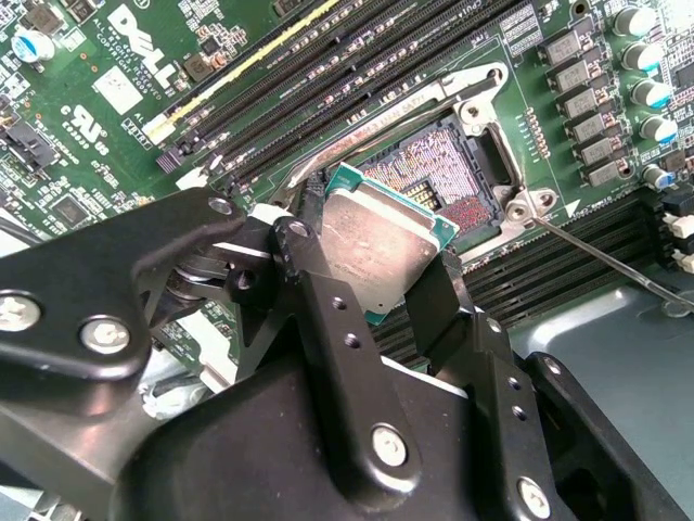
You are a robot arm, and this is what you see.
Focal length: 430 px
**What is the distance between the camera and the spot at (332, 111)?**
6.0 in

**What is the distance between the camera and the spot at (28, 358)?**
2.1 in

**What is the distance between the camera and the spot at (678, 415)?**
6.1 in

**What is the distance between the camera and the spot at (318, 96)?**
5.9 in

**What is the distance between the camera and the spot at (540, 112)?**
6.1 in

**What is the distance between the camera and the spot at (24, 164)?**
6.4 in

